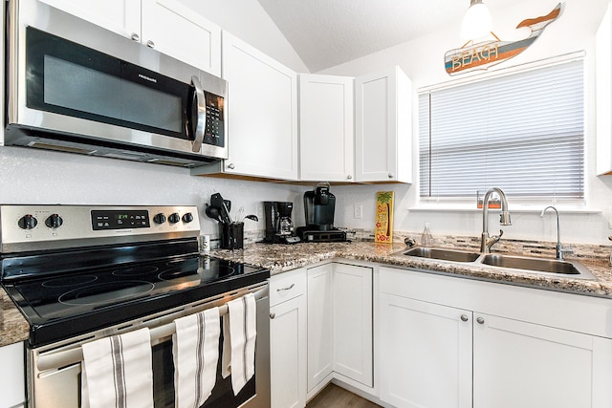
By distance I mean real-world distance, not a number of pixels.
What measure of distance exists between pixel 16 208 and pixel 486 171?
258 cm

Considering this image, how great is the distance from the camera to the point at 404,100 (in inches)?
86.4

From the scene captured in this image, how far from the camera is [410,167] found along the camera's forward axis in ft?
7.48

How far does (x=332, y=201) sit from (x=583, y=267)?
156cm

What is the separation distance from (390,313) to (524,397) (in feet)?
2.16

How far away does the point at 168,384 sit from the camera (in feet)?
3.19

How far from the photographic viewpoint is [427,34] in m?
2.21

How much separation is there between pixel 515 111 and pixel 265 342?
6.91ft

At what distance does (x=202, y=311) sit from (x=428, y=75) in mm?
2234

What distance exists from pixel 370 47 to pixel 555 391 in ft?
8.10

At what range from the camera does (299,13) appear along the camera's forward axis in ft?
7.47

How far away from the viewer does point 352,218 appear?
2.59 m

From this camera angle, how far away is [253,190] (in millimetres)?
2246

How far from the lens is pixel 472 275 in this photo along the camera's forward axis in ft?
4.60

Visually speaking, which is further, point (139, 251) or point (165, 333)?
point (139, 251)

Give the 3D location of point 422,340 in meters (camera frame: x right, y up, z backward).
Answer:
(0.62, -0.73, -1.56)

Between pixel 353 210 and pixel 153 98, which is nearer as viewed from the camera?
pixel 153 98

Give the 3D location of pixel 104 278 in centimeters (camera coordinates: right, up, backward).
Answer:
(-82, -30, -118)

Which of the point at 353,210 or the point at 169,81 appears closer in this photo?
the point at 169,81

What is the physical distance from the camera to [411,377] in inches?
63.2

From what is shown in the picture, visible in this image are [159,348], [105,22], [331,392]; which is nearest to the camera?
[159,348]

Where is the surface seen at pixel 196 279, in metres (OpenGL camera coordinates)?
(-0.44, -0.30, -1.16)

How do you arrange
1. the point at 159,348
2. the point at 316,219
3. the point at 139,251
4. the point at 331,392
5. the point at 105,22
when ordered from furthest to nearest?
the point at 316,219
the point at 331,392
the point at 139,251
the point at 105,22
the point at 159,348
